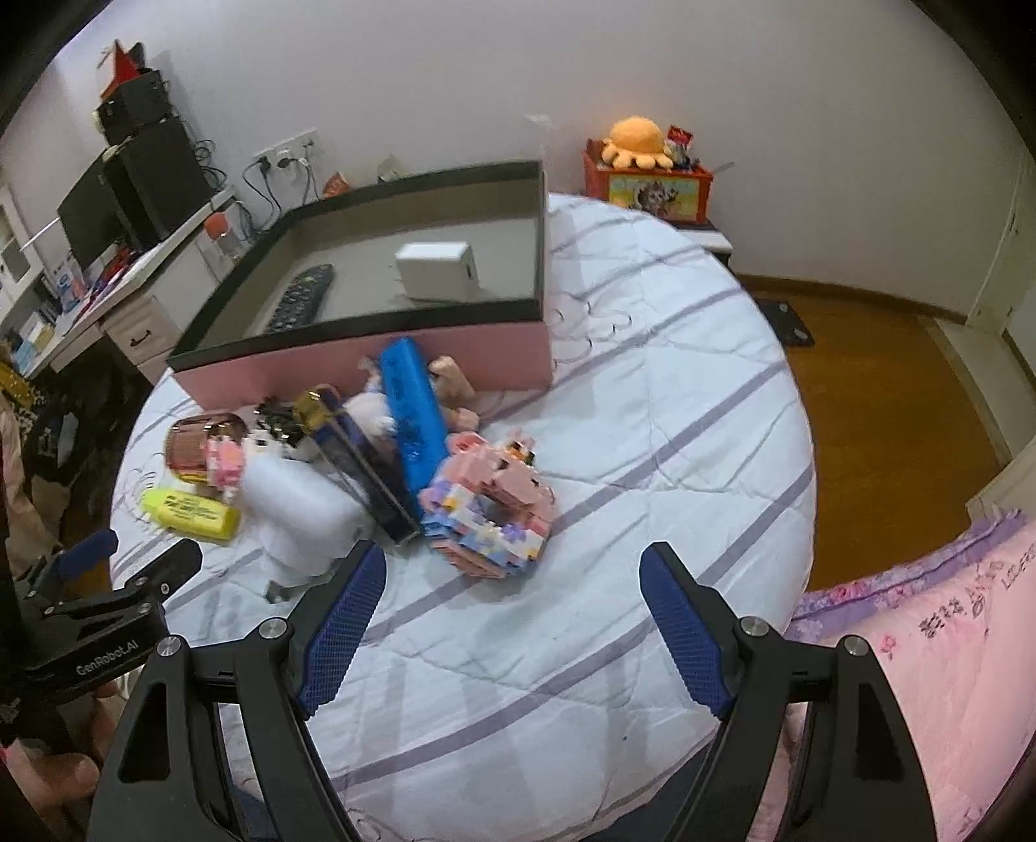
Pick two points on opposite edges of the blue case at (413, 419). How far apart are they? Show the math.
Physical span ≈ 2.4 cm
Endpoints: (394, 424), (442, 412)
Span in pixels = √((442 − 394)² + (424 − 412)²) = 49 px
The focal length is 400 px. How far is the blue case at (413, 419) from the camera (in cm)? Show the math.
Depth = focal length × physical span ÷ span in pixels = 400 × 2.4 ÷ 49 = 19.6 cm
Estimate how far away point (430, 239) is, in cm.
33.5
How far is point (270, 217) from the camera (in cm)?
101.9
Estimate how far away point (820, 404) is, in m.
1.006
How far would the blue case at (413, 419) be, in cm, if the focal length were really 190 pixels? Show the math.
Depth = focal length × physical span ÷ span in pixels = 190 × 2.4 ÷ 49 = 9.3 cm
